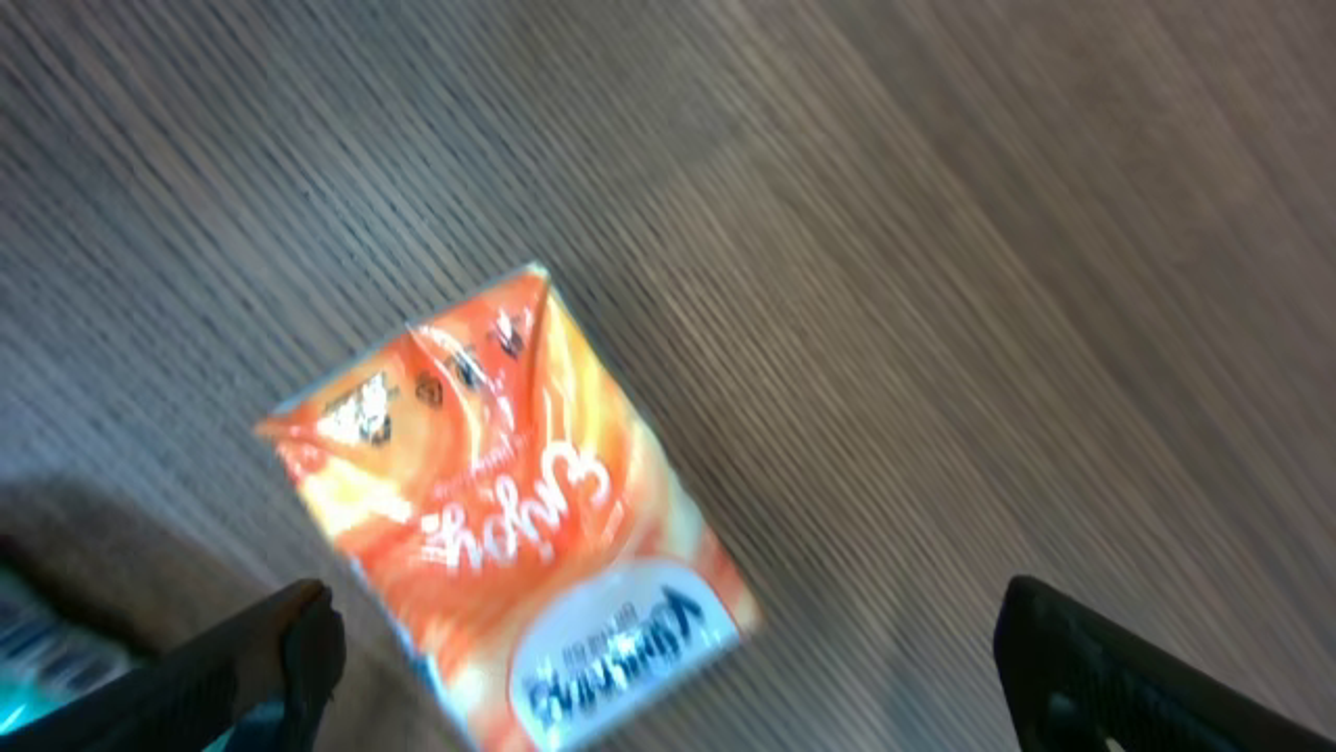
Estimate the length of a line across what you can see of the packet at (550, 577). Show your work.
Physical size ≈ 7.0 cm
Edge pixels: (393, 339), (637, 708)
Size in pixels = √((637 − 393)² + (708 − 339)²) = 442 px
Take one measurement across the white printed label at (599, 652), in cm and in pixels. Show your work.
Physical size ≈ 3.5 cm
Edge pixels: (516, 710), (704, 581)
Size in pixels = √((704 − 516)² + (710 − 581)²) = 228 px
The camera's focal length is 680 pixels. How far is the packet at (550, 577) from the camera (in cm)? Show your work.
Distance from the camera = focal length × physical size ÷ size in pixels = 680 × 7.0 ÷ 442 = 10.8 cm
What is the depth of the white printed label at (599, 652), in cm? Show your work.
Distance from the camera = focal length × physical size ÷ size in pixels = 680 × 3.5 ÷ 228 = 10.4 cm
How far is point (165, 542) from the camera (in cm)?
12.1
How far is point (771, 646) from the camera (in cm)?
14.4
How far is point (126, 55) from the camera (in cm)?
12.0
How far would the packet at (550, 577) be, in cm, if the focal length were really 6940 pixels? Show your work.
Distance from the camera = focal length × physical size ÷ size in pixels = 6940 × 7.0 ÷ 442 = 109.9 cm
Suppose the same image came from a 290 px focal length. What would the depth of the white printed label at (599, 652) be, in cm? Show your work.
Distance from the camera = focal length × physical size ÷ size in pixels = 290 × 3.5 ÷ 228 = 4.5 cm
